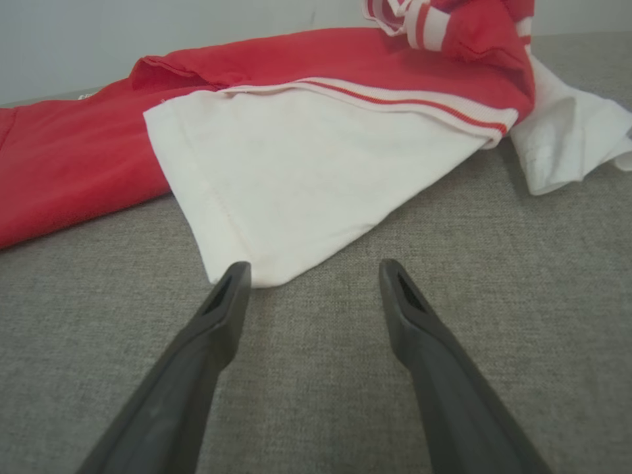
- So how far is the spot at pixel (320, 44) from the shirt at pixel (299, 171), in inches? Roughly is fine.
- About 4 inches.
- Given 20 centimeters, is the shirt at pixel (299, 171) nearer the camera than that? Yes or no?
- Yes.
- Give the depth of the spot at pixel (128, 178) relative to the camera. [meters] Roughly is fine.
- About 0.15 meters.
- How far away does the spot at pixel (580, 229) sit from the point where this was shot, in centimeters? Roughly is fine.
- About 12 centimeters.
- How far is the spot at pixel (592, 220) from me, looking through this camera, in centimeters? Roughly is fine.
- About 12 centimeters.
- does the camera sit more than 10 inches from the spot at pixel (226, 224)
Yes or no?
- No.
